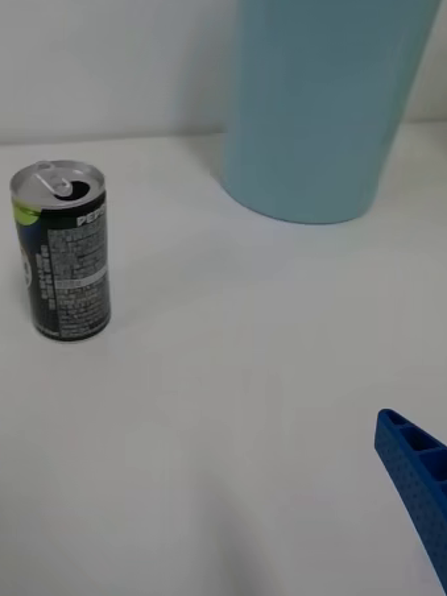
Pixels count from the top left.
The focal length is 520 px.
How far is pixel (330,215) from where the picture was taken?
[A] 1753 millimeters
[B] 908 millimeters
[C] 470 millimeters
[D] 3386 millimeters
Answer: C
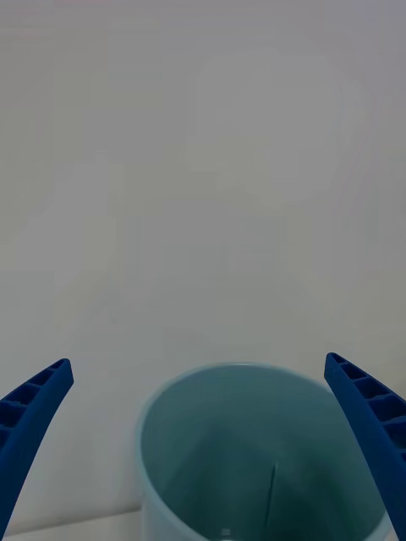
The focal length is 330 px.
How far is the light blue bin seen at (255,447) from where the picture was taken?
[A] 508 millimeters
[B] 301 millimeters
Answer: B
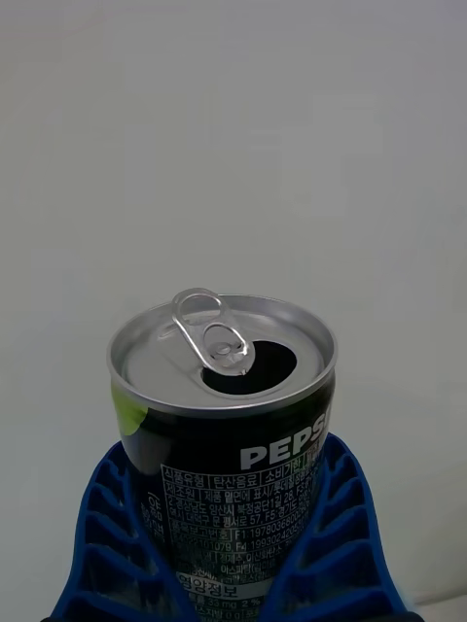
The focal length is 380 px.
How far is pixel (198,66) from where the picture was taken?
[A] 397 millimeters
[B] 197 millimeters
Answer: B
